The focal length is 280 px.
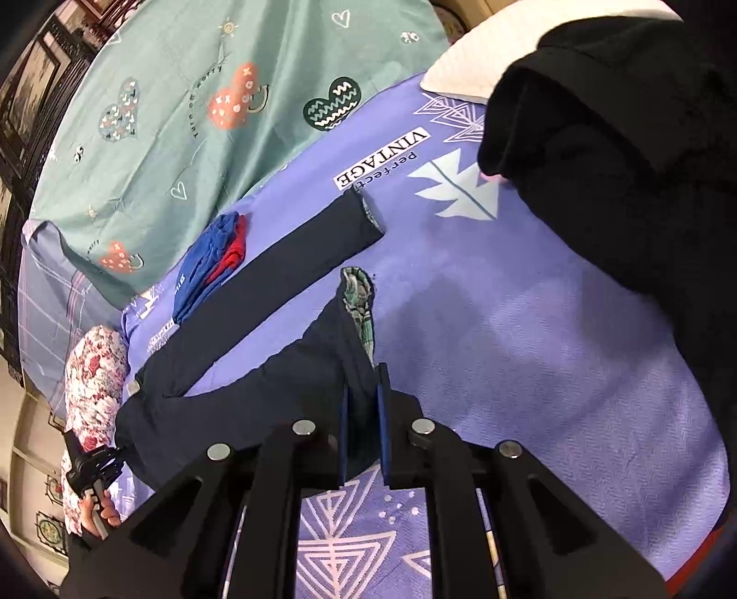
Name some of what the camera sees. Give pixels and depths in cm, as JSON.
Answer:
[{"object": "purple bedsheet", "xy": [530, 323], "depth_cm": 17.2}]

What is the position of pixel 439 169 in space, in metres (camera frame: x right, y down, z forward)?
(0.097, -0.172, 0.335)

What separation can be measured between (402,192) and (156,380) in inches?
21.57

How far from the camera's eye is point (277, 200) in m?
0.493

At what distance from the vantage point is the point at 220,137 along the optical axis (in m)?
0.487

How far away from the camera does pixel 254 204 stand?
0.543 metres

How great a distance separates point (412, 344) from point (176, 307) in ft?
1.607

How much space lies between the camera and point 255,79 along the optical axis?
42.8 centimetres

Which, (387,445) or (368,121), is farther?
(368,121)

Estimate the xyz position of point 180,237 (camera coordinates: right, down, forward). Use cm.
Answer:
(-49.8, -17.1, 64.0)

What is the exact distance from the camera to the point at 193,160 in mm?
510

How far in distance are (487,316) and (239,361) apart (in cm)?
29.6

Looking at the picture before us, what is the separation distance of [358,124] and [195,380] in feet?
1.750

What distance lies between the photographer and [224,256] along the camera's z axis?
464 millimetres

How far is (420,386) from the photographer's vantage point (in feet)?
0.640

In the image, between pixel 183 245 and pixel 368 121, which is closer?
pixel 368 121

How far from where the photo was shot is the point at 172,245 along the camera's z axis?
0.649m
